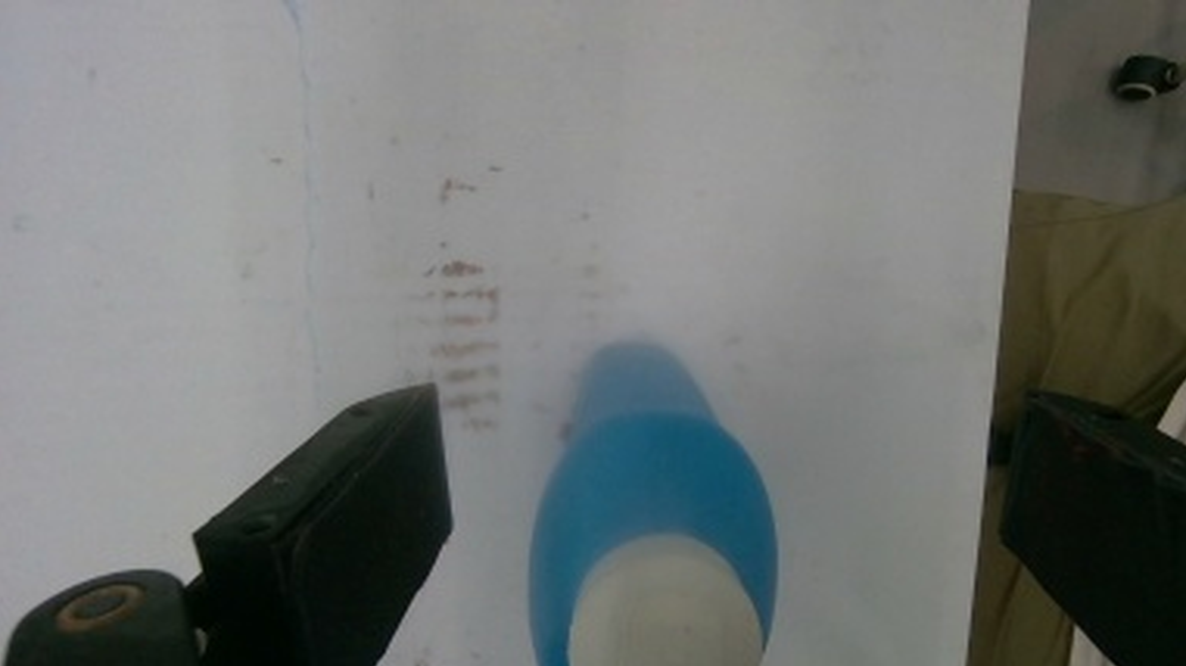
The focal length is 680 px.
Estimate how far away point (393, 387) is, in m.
0.294
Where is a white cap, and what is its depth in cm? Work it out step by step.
Location: (664, 630)
Opposite edges: (571, 637), (761, 637)
Size in the image = 761 - 571 = 190 px
Actual size ~ 3.2 cm
Distance from the camera = focal length * actual size / size in the image = 680 * 3.2 / 190 = 11.5 cm
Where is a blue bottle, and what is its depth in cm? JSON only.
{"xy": [655, 533], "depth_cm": 12.5}
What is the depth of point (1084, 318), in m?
0.421
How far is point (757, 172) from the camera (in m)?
0.297
